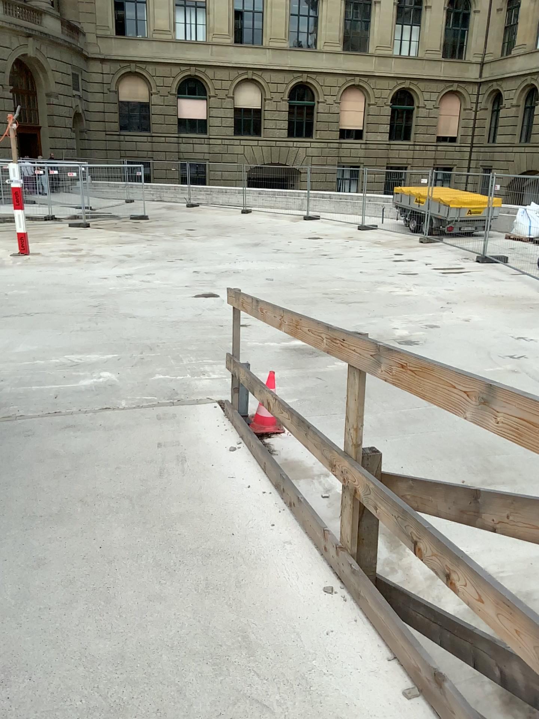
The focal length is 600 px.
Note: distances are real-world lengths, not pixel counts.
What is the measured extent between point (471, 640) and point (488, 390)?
91cm

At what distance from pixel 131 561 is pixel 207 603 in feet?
1.62

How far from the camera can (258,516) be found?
10.4 ft

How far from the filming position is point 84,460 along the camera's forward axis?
394cm

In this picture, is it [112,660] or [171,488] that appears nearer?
[112,660]

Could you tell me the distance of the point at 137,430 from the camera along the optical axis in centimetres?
448

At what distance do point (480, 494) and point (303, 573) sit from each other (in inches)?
42.0

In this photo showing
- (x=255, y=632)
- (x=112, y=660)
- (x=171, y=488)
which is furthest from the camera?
(x=171, y=488)

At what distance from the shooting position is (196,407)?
16.4ft

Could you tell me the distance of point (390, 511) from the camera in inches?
80.7

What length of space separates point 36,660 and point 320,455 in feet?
4.32

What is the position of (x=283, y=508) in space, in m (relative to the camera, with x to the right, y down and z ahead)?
(0.07, 0.82, 3.24)

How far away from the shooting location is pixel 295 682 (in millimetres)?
1992

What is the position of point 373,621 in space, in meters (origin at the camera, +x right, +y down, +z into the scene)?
(0.38, 0.96, 2.19)

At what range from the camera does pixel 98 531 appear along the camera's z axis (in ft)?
9.90

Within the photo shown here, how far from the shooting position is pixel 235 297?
3.99 metres

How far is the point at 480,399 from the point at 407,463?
304cm

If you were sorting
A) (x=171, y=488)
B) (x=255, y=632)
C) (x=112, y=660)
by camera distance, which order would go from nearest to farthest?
1. (x=112, y=660)
2. (x=255, y=632)
3. (x=171, y=488)

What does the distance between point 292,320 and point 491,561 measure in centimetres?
186

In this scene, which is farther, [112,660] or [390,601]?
[390,601]

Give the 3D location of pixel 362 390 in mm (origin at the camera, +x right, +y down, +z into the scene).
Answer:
(356, 129, 2332)

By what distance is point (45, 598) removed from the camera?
8.09ft
